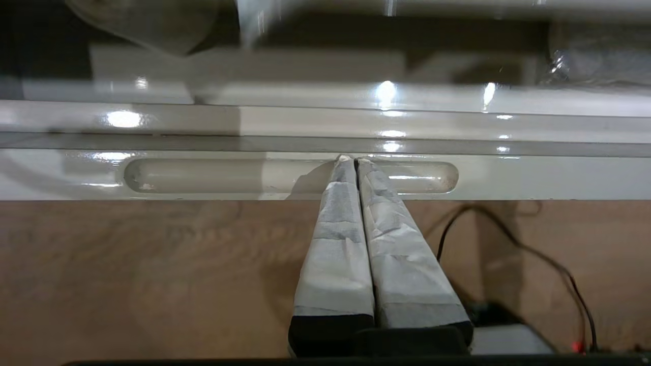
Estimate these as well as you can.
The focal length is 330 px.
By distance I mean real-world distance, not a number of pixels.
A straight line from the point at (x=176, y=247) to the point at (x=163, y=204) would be 10cm long.
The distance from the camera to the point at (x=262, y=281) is 78cm.
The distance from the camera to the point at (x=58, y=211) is 70cm.
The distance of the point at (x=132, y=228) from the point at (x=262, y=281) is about 31cm.
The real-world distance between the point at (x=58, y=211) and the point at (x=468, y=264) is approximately 93cm.
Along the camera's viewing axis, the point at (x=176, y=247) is 74cm out.
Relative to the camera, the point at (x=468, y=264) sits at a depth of 81cm.
